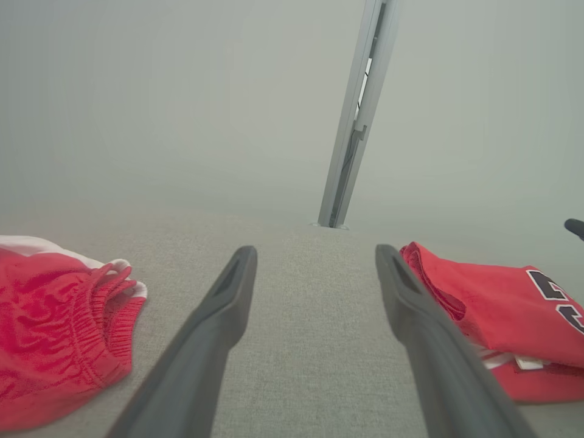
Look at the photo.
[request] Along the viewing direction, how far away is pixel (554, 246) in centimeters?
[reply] Measured from the camera, pixel (554, 246) is 77.7cm away.
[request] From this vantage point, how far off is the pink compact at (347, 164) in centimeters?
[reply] I can't find the pink compact in this picture.
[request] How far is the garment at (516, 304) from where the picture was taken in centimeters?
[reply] Relative to the camera, the garment at (516, 304) sits at a depth of 25.5cm.
